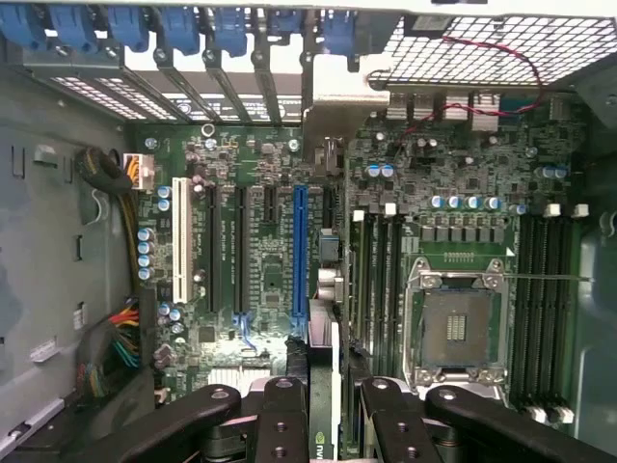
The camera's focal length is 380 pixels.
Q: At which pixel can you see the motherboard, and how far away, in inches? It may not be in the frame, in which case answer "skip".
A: 261,193, 11 inches
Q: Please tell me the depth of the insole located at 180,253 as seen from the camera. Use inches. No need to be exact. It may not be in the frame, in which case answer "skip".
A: skip
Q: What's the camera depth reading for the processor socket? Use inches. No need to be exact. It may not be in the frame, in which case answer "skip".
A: About 11 inches.
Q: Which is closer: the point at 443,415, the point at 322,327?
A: The point at 443,415.
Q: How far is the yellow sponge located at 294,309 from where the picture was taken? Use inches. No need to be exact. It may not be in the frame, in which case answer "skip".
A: skip
